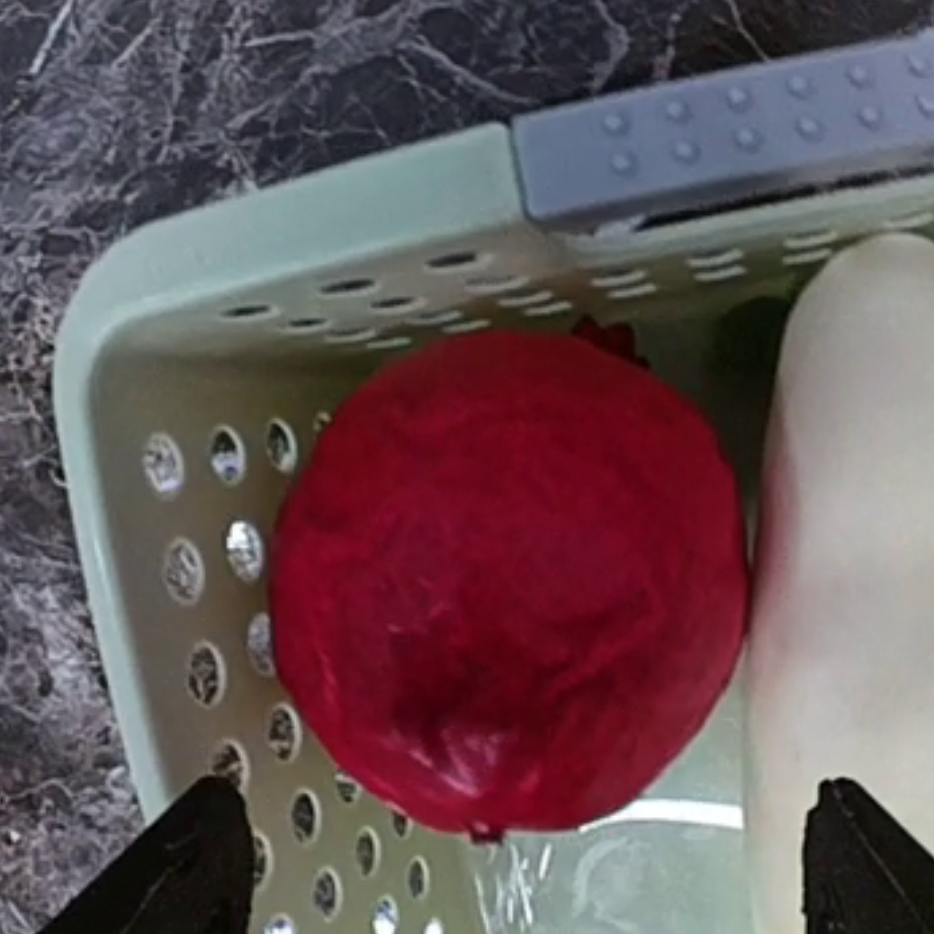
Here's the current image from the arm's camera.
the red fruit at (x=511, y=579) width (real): 6 centimetres
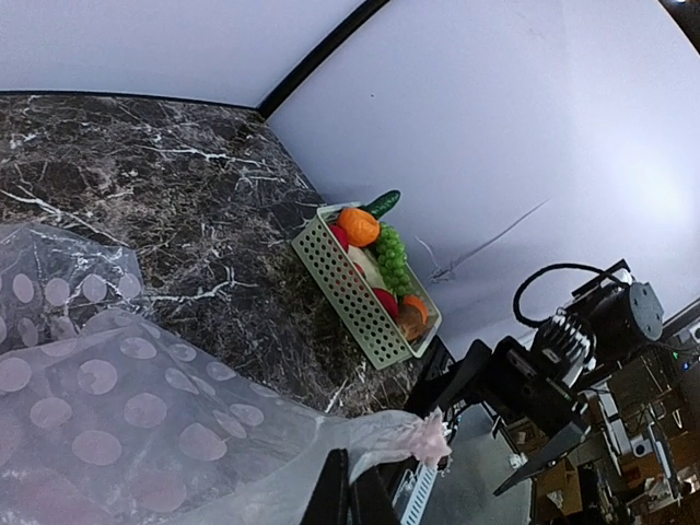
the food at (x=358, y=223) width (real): 8 centimetres
